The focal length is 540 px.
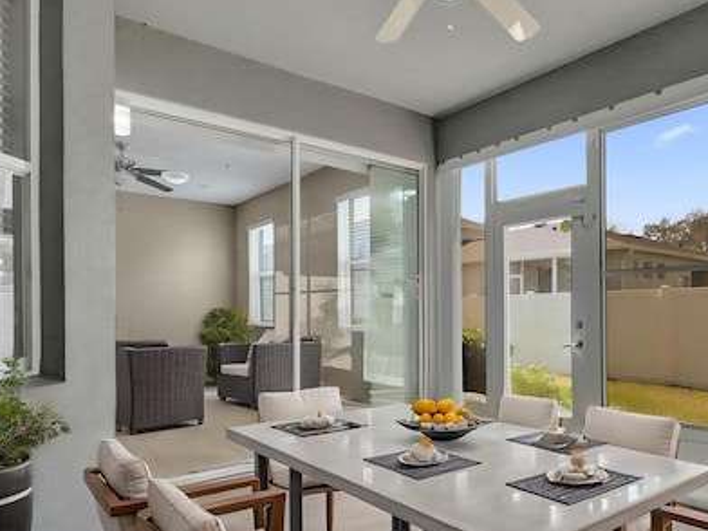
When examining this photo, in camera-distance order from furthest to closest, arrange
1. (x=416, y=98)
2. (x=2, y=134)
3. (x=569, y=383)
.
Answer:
1. (x=416, y=98)
2. (x=569, y=383)
3. (x=2, y=134)

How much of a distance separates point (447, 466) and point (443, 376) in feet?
10.6

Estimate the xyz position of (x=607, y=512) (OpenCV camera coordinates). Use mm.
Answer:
(670, 652, 1312)

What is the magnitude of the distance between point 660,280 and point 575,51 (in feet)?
5.61

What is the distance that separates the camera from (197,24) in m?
3.77

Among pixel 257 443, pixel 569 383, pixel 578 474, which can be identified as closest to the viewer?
pixel 578 474

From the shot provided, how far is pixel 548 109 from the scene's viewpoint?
4104 millimetres

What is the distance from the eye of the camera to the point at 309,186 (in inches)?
190

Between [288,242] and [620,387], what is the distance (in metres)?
2.79

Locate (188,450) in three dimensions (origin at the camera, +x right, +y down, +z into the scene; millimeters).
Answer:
(-1371, 1583, 4759)

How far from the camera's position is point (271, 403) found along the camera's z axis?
280 centimetres

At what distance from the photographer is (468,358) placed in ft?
16.1

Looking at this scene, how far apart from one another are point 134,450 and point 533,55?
14.6ft

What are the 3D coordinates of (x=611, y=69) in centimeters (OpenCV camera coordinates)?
(177, -134, 363)

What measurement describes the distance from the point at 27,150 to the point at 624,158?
11.5 feet

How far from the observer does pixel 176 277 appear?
343 inches

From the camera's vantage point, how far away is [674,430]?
195 cm

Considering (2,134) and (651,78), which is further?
(651,78)

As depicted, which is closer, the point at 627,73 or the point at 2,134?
the point at 2,134

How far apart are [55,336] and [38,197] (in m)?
0.65

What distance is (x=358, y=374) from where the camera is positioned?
16.5ft

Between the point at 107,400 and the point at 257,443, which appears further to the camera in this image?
the point at 107,400

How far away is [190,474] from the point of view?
3942 mm
